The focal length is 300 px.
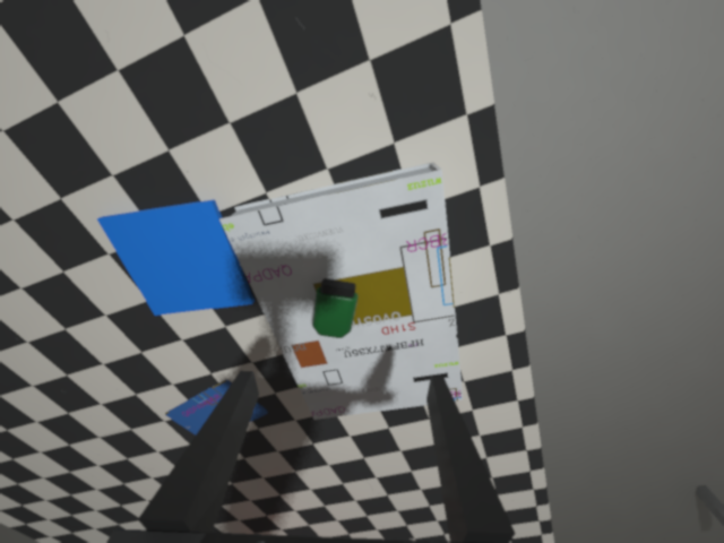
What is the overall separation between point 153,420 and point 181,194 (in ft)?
0.786

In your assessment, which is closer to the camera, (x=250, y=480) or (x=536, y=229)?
(x=250, y=480)

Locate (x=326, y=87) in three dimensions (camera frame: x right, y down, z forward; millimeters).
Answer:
(-18, -95, 155)

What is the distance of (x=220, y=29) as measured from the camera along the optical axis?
0.474 ft

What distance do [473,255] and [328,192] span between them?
10.4 centimetres

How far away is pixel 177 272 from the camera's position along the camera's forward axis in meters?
0.205

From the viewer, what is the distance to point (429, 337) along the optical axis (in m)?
0.206

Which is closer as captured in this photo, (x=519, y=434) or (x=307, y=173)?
(x=307, y=173)

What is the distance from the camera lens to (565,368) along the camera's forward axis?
1481 millimetres

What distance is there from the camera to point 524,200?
1080 mm

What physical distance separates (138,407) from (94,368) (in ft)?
0.182

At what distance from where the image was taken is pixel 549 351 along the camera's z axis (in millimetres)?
1429

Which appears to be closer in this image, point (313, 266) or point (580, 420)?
point (313, 266)

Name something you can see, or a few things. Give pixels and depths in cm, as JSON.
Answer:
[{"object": "tile", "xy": [179, 257], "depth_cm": 20.0}, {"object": "card", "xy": [203, 406], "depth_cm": 28.0}, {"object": "book", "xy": [386, 274], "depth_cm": 18.2}, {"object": "plug", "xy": [335, 308], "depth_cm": 18.2}]

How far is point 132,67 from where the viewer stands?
0.152 meters

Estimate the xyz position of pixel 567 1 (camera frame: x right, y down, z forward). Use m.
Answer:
(0.558, -0.733, 0.815)

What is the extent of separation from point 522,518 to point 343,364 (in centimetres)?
36.1

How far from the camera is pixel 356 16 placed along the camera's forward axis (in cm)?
14.1
